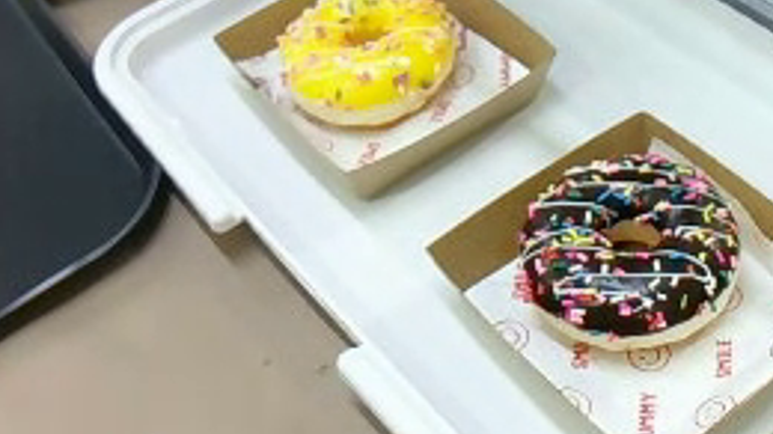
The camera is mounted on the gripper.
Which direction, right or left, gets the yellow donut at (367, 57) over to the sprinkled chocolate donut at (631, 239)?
right

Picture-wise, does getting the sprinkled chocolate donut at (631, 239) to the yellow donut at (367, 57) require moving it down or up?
up

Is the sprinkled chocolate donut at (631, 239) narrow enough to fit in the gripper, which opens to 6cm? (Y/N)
N

